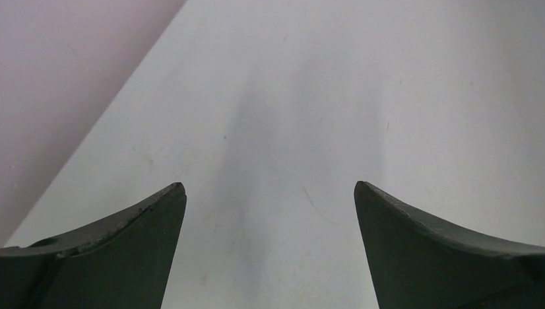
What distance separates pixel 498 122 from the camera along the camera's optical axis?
28.2cm

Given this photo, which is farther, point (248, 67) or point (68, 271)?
point (248, 67)

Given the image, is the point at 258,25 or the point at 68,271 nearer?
the point at 68,271

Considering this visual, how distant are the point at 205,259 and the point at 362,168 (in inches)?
6.22

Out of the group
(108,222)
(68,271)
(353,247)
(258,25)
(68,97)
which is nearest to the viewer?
(68,271)

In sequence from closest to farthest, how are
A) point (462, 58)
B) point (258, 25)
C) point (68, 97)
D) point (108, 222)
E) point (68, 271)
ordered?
1. point (68, 271)
2. point (108, 222)
3. point (68, 97)
4. point (462, 58)
5. point (258, 25)

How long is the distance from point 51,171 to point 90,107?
0.084 m

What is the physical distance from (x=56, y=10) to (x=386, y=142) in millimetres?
351

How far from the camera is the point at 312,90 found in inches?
12.64

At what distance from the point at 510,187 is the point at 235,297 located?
0.818ft

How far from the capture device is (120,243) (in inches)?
3.38

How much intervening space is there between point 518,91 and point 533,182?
0.387 ft

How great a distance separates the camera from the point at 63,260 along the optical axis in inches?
2.48

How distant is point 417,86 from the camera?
1.038 feet

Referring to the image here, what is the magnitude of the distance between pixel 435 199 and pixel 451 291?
19.6cm

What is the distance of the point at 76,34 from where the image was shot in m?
0.304

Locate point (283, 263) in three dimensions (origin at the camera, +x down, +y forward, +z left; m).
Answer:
(0.084, 0.219, -0.008)

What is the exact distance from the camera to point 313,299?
0.204 m

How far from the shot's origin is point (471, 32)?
36.5cm

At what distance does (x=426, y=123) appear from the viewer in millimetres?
287

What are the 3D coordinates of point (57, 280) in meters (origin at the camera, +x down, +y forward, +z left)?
(0.028, 0.062, 0.047)

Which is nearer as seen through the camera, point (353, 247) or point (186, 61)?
point (353, 247)

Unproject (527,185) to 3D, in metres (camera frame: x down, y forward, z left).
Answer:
(0.027, 0.243, -0.223)
